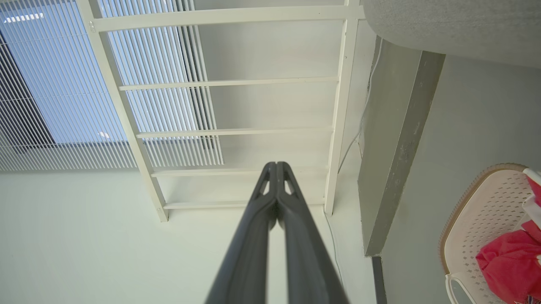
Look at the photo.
So how much further back is point <319, 176> than point <365, 40>, then, in mm?
=> ~241 mm
So how much further back is point <330, 226> than point <247, 27>, then, in mm?
=> ~156 mm
So how much further back is point <392, 199> than point <494, 102>, then, in mm?
=> ~381 mm
What's the range from the camera to point <328, 50>, in mm?
=> ~915 mm
